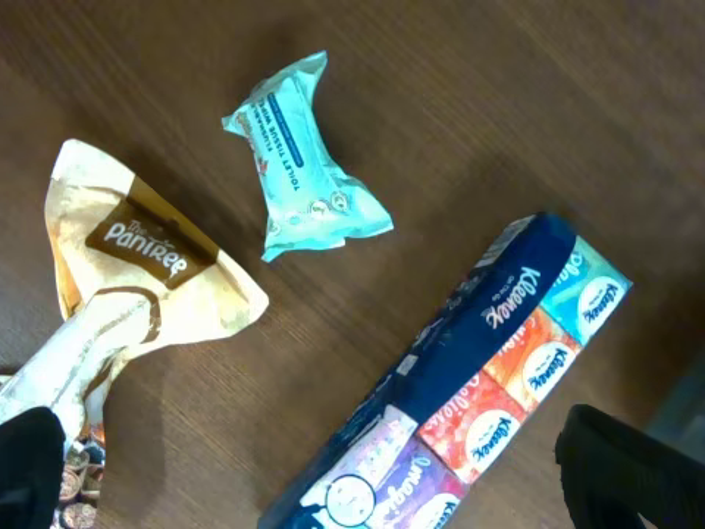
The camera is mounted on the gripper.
[request] Which way is the multicolour tissue pack at <432, 426> from the gripper, left or right?
[reply] Right.
[request] Can you confirm the cream snack bag at <157, 293> lies to the right of the end effector?
[reply] No.
[request] Need the left-right offset of the teal wipes packet at <323, 210> wrt the fingertips.
[reply] Left: 0.3 centimeters.
[request] Still short of the multicolour tissue pack at <432, 426> after the jaws advance 8.4 centimeters straight ahead?
[reply] Yes.
[request] gripper pushed 8 centimeters where it points... still short of the cream snack bag at <157, 293>?
[reply] Yes.
[request] Advance the TCP 8 centimeters along its approach direction: would it remain short of the teal wipes packet at <323, 210>?
[reply] Yes.
